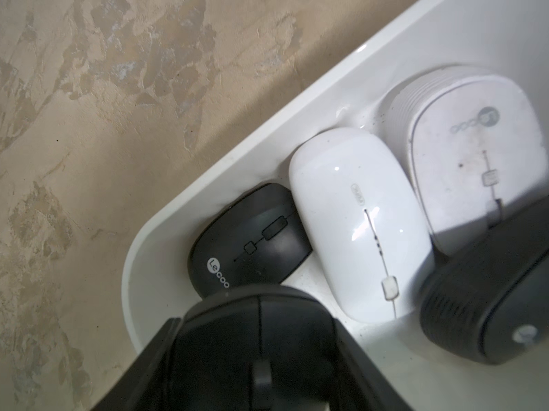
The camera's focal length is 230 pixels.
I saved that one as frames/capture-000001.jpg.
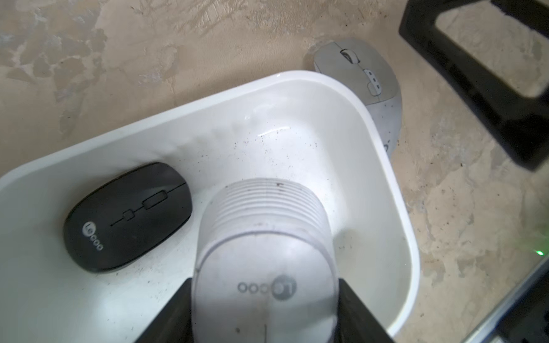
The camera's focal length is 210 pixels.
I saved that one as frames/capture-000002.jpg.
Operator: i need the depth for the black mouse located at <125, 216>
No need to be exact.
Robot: 141 millimeters.
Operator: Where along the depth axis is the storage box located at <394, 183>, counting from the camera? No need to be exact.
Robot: 127 millimeters.
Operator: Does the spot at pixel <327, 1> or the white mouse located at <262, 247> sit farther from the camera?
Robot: The spot at pixel <327, 1>.
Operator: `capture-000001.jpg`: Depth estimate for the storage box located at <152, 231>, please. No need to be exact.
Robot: 114 millimeters.
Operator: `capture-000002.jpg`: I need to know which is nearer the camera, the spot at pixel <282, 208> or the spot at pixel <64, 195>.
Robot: The spot at pixel <282, 208>.
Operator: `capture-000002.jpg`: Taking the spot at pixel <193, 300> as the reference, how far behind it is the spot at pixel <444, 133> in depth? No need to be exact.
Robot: 126 millimeters.
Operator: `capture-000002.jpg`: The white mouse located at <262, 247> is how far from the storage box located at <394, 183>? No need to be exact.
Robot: 97 millimeters.
